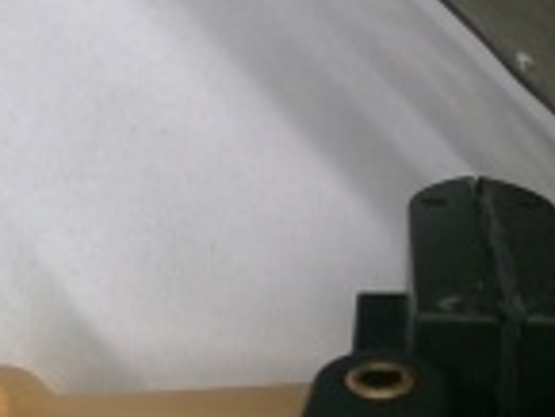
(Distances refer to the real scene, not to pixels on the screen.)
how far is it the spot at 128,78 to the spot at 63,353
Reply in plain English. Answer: distance from the spot at 128,78 to the spot at 63,353 is roughly 0.040 metres
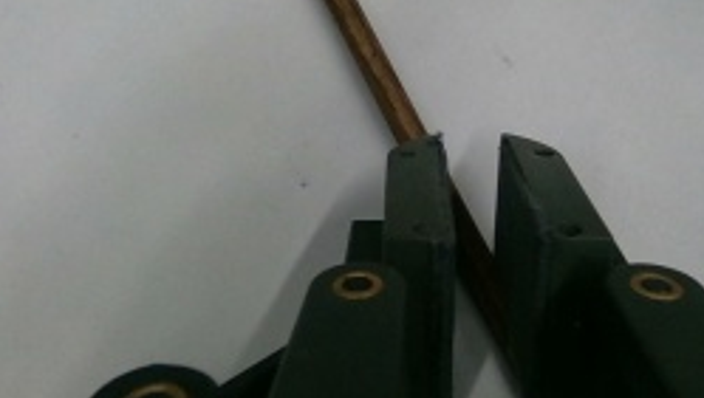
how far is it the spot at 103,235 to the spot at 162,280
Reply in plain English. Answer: distance from the spot at 103,235 to the spot at 162,280 is roughly 0.014 metres
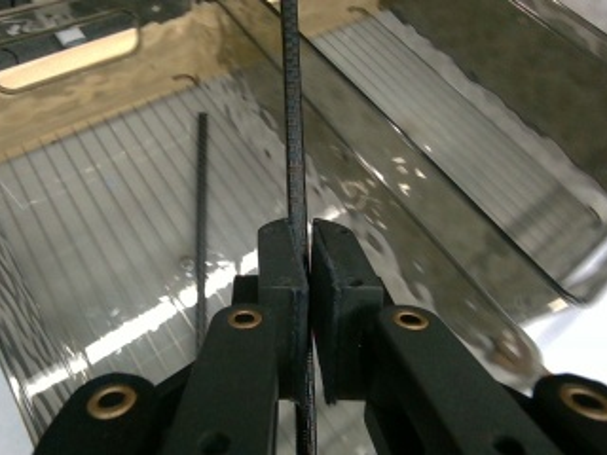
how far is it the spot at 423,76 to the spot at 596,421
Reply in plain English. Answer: distance from the spot at 423,76 to the spot at 596,421 is roughly 0.319 metres
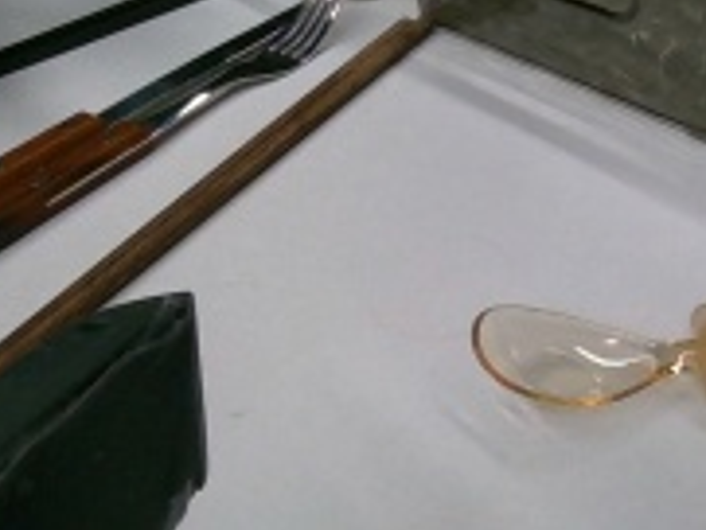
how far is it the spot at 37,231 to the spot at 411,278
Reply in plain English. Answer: distance from the spot at 37,231 to the spot at 411,278 is roughly 0.124 metres
